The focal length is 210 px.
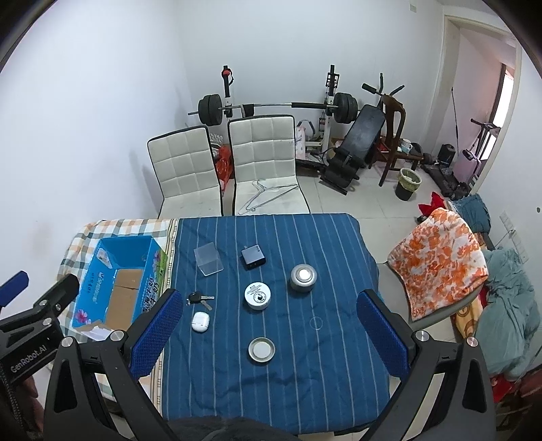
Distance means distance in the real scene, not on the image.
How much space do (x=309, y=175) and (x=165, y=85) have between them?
1.60 m

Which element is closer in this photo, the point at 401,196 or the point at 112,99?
the point at 112,99

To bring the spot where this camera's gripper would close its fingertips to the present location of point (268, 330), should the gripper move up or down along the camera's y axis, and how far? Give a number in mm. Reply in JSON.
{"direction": "down", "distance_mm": 213}

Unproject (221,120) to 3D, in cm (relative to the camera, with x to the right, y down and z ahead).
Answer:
(-43.5, -102.8, 172.5)

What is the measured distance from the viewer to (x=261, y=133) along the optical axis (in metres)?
1.10

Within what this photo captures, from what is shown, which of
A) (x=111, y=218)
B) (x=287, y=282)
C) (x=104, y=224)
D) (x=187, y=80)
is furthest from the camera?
(x=187, y=80)

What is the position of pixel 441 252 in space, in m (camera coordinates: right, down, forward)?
(0.668, 0.085, 0.599)

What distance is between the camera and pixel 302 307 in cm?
51.5

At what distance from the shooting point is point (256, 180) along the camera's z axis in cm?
129.9

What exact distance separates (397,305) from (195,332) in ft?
2.68

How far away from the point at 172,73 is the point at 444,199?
315.3cm

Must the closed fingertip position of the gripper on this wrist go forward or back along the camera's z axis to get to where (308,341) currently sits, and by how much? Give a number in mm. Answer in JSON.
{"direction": "forward", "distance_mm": 329}

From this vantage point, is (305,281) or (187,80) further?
(187,80)

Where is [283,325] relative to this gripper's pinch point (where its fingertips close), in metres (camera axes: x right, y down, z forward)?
(0.038, 0.201, 0.359)

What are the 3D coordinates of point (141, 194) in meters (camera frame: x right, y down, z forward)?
(-0.836, -0.240, 1.182)

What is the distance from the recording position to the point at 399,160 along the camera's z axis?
2.14 metres

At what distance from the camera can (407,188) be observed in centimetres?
163.0

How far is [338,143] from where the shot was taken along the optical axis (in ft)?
6.43

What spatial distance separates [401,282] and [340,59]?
2066mm

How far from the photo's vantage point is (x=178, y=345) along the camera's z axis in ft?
1.48

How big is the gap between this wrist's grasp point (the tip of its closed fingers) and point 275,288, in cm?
44.2

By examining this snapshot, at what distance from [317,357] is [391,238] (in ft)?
4.60

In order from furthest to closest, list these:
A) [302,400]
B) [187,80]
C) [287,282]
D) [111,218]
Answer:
[187,80] > [111,218] > [287,282] > [302,400]

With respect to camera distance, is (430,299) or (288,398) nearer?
(288,398)

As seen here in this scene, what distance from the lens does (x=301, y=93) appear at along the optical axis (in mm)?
1820

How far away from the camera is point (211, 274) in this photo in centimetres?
58.3

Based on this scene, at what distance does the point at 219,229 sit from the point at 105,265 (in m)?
0.43
